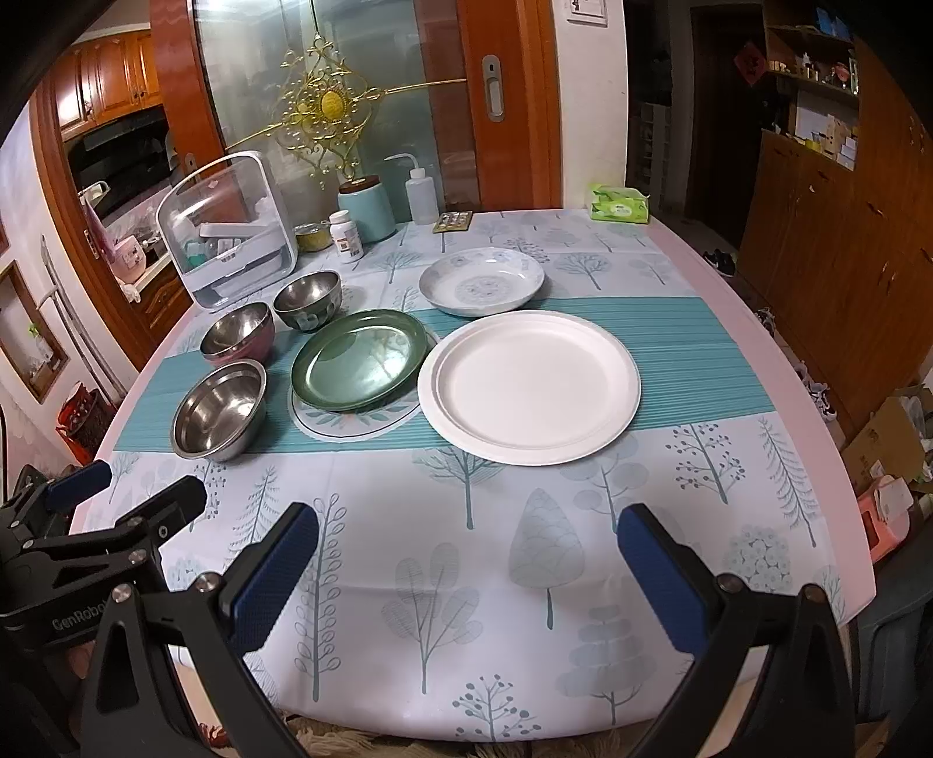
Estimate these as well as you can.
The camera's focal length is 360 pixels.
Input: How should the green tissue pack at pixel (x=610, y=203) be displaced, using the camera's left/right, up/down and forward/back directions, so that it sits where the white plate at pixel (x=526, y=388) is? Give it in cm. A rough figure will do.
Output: 25 cm left, 41 cm down, 27 cm back.
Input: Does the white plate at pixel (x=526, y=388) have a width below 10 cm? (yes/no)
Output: No.
